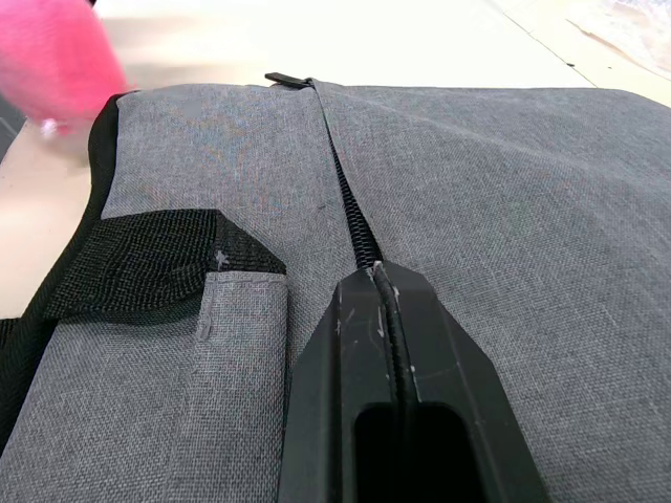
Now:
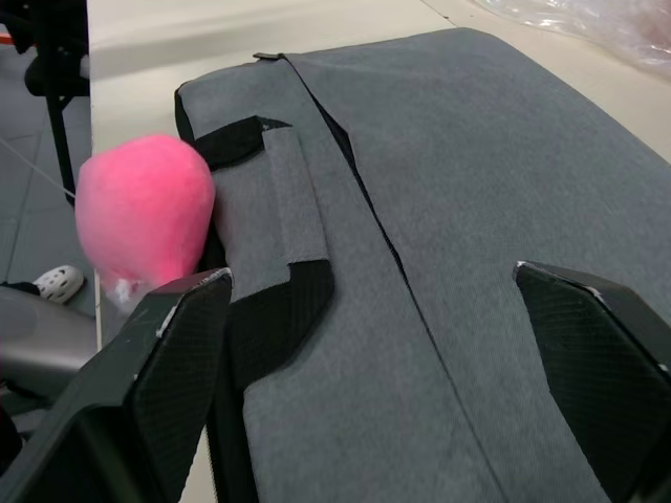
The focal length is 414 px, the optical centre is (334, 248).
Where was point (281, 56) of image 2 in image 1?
[309, 82]
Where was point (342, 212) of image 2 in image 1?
out of view
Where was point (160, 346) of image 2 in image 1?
on the gripper
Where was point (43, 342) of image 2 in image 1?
out of view
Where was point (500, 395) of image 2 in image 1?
out of view
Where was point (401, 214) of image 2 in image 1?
out of view
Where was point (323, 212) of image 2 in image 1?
out of view
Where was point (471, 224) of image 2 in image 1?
out of view
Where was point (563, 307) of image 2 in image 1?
on the gripper
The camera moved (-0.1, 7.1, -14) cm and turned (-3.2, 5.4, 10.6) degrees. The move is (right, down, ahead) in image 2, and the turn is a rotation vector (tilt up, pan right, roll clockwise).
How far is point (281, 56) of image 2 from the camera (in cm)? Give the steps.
Same point in image 1: (309, 82)
Lens distortion: small
Without the rotation = (309, 82) rotated by (3.2, -5.4, -10.6) degrees = (235, 64)
Disparity in x = 235 - 281 = -46 px
Pixels from centre = 235 - 334 = -99 px
Depth = (focal length * move right - pixels from centre * move ahead) / disparity = (414 * (-0.1) - (-99) * (-14)) / (-46) = (-41.4 - 1386) / (-46) = -1427.4 / (-46) = 31.0 cm
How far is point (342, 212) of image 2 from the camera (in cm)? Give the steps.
Same point in image 1: out of view, so can't triangulate
Depth ~ 20.6 cm
